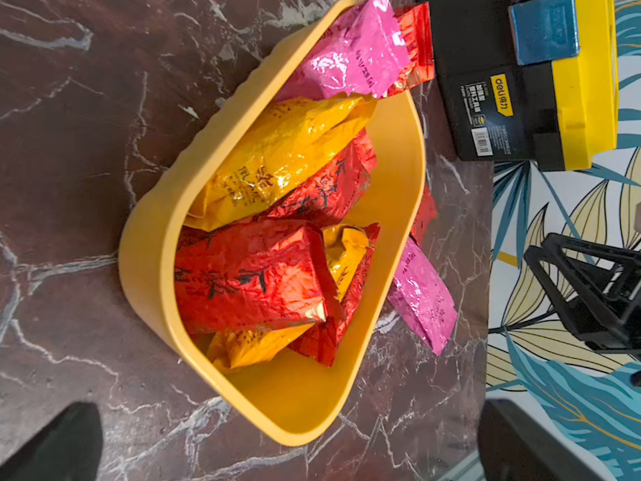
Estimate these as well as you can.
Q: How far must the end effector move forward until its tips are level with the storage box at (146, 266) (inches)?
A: Still 2.9 inches.
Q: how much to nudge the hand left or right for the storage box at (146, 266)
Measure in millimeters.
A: About 59 millimeters left.
